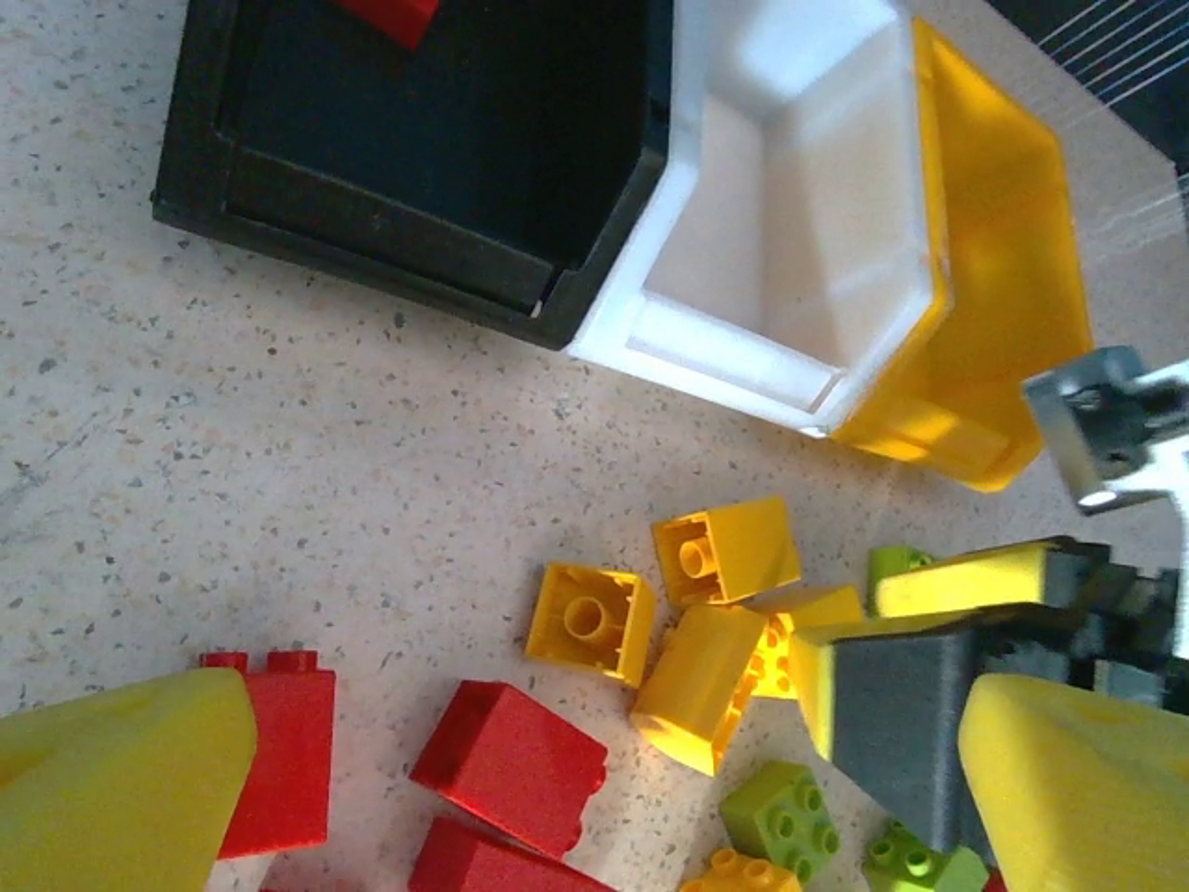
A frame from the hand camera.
In the comparison between the yellow bin @ (1006, 320) and the yellow brick @ (591, 621), the closer to the camera is the yellow brick.
Relative to the camera, the white bin @ (770, 283) sits at a depth of 32.9 cm.
The real-world width of the yellow brick @ (591, 621) is close to 3.7 cm.
